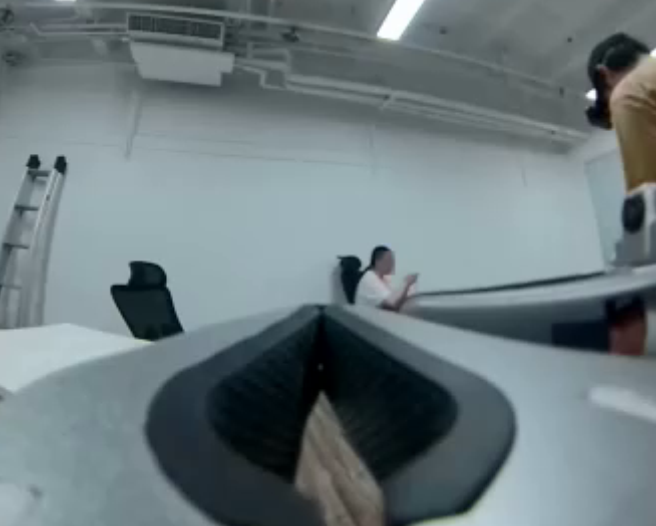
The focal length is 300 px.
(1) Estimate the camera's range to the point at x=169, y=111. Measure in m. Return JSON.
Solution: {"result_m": 2.37}
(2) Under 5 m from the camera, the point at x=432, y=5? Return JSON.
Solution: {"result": true}
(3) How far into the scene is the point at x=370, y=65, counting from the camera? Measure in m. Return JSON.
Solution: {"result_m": 2.49}
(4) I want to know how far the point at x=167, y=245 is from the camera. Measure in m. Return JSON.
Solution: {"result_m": 2.39}
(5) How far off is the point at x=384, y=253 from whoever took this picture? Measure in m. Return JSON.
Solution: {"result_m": 2.53}
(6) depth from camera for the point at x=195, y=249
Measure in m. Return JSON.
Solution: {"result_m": 2.46}
